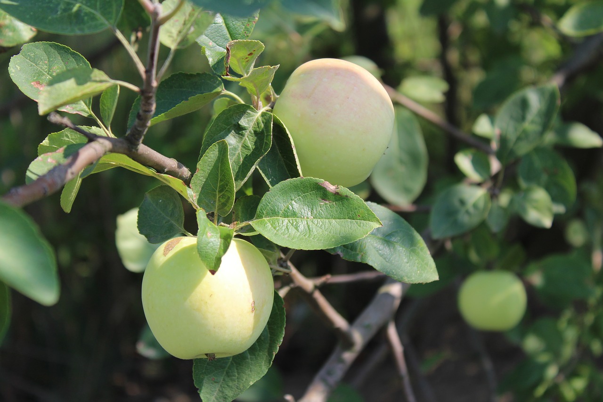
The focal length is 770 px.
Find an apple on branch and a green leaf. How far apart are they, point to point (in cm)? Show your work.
Apple on branch: at (336, 120), depth: about 41.4 cm
Green leaf: at (312, 215), depth: about 39.9 cm
Offset across the image: about 5.3 cm
Depth offset = 41.4 - 39.9 = 1.5 cm
Total distance = sqrt(offset across the image^2 + depth offset^2) = sqrt(5.3^2 + 1.5^2) = 5.5 cm
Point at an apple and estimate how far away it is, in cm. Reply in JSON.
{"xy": [207, 299], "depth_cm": 38.1}
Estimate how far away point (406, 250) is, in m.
0.433
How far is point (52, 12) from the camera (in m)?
0.368
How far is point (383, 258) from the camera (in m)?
0.430
